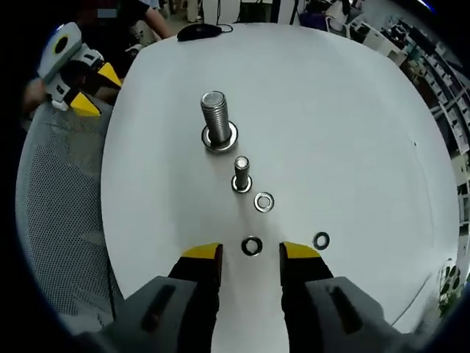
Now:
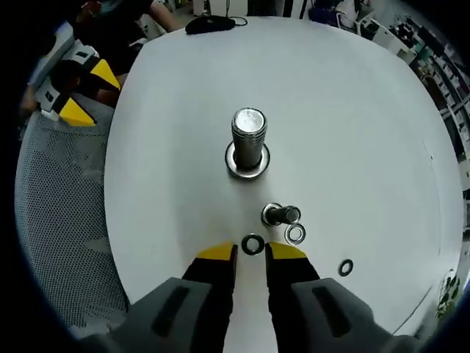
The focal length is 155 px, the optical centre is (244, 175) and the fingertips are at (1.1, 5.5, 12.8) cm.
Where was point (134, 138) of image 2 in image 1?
[130, 130]
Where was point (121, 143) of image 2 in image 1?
[119, 135]
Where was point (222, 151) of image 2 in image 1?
[200, 132]
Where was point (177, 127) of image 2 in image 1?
[170, 122]
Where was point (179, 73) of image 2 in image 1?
[171, 75]
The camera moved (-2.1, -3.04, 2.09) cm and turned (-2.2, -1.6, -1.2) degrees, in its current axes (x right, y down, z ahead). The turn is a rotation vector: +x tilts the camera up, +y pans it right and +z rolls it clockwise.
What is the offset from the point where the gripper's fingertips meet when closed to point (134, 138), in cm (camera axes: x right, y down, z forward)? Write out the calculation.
Match in image 1: (130, 130)
Lens distortion: too large to triangulate
Estimated depth ~ 15.1 cm
Right of the camera ~ -13.5 cm
Down from the camera ~ -4.5 cm
Offset = (right, down, depth) - fingertips = (-13.5, -4.5, 15.1) - (1.1, 5.5, 12.8) = (-14.6, -10.0, 2.3) cm
Between the fingers? no
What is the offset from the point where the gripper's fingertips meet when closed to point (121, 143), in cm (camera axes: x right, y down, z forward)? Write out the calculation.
Match in image 1: (119, 135)
Lens distortion: too large to triangulate
Estimated depth ~ 15.0 cm
Right of the camera ~ -15.8 cm
Down from the camera ~ -4.0 cm
Offset = (right, down, depth) - fingertips = (-15.8, -4.0, 15.0) - (1.1, 5.5, 12.8) = (-16.9, -9.5, 2.2) cm
Between the fingers? no
